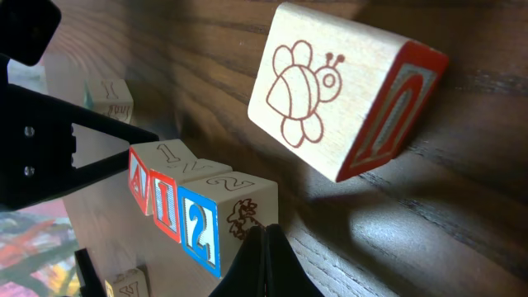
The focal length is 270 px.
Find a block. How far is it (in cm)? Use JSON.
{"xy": [349, 77], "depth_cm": 4.7}
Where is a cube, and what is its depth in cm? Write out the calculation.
Location: (166, 153)
Edge pixels: (131, 191), (174, 139)
Apparent size = √((174 − 131)² + (191 − 139)²) = 67 px
Real size ≈ 3.8 cm
Depth = focal length × real size / apparent size = 270 × 3.8 / 67 = 15.3 cm
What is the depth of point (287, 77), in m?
0.056
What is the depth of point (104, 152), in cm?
31.3
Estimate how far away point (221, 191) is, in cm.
9.6
